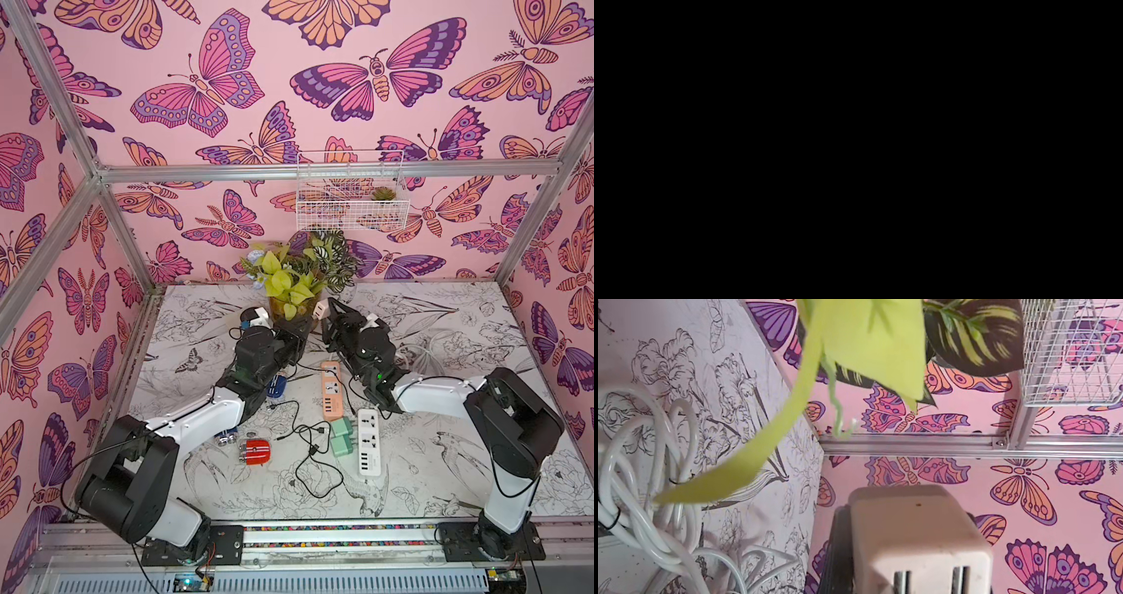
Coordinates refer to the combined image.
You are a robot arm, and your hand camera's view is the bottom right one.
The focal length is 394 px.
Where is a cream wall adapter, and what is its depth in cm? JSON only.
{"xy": [920, 555], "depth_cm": 11.4}
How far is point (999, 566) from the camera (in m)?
0.71
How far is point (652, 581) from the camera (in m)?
0.33
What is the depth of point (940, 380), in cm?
66.6
